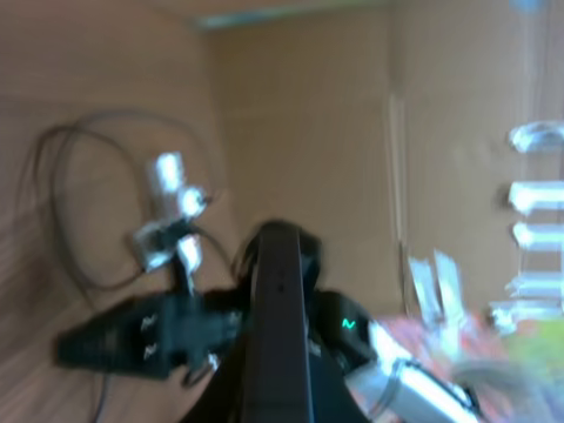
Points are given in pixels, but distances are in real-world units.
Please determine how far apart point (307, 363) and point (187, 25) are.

89.6 cm

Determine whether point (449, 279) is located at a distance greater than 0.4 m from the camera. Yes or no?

yes

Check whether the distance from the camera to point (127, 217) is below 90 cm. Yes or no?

yes

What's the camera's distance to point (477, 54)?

84.7 cm

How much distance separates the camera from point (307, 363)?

7.2 cm

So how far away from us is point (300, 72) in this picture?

90.8 cm

